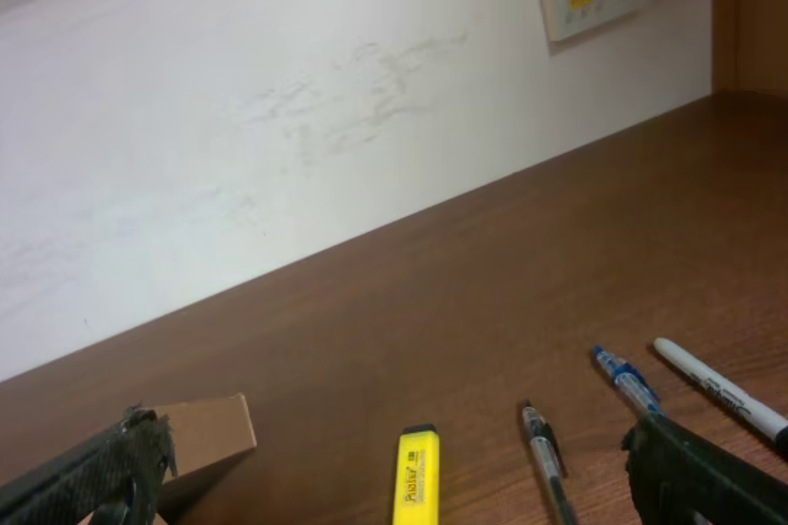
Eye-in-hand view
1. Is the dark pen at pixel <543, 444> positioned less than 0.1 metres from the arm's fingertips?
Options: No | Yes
No
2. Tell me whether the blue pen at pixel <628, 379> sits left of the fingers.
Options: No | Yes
No
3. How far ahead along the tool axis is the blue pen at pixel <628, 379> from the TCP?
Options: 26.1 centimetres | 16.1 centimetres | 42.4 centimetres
16.1 centimetres
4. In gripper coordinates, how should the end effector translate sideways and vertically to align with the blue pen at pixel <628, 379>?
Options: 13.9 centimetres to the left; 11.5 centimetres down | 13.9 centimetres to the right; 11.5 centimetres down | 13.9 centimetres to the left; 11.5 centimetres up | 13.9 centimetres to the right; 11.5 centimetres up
13.9 centimetres to the right; 11.5 centimetres down
